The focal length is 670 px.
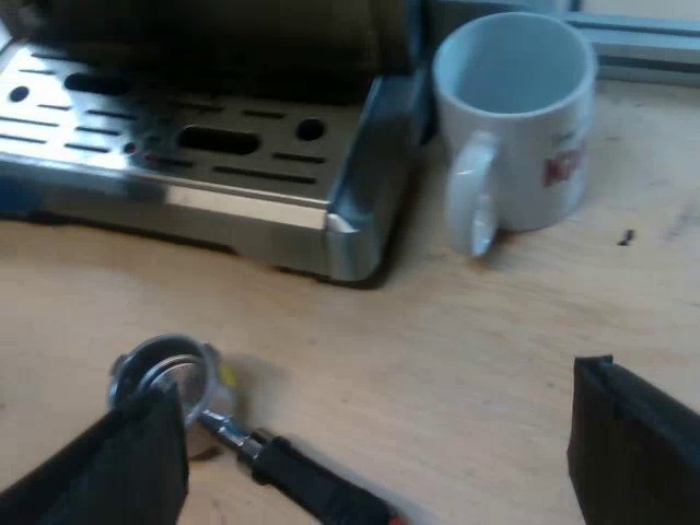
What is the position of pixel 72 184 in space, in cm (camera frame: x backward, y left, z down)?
(-42.1, 17.9, -5.6)

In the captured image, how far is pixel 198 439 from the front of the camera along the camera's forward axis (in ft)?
1.129

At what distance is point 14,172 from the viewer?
43.3 cm

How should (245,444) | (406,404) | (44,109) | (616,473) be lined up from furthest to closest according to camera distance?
1. (44,109)
2. (406,404)
3. (245,444)
4. (616,473)

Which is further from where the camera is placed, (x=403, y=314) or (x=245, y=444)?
(x=403, y=314)

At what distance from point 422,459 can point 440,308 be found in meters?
0.089

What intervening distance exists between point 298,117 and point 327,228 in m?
0.088

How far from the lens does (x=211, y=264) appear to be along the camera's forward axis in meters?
0.434

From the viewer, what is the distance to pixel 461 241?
35.9 centimetres

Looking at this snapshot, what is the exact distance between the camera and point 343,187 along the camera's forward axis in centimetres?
37.5

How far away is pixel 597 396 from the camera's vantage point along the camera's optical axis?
0.318 feet

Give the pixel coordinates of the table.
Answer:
[438, 361]

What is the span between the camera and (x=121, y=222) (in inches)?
17.07

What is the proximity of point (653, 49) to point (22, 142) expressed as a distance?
415mm

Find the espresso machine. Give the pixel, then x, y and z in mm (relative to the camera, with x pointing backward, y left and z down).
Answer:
(361,208), at (-369, -1, -37)

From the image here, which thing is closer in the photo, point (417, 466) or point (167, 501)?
point (167, 501)

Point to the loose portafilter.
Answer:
[164,377]

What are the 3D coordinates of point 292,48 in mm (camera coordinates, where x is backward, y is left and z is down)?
(-436, 44, -147)

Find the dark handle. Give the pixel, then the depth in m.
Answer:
[306,487], 0.320 m

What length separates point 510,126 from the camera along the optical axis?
1.094ft

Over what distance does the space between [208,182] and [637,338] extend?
0.255 metres
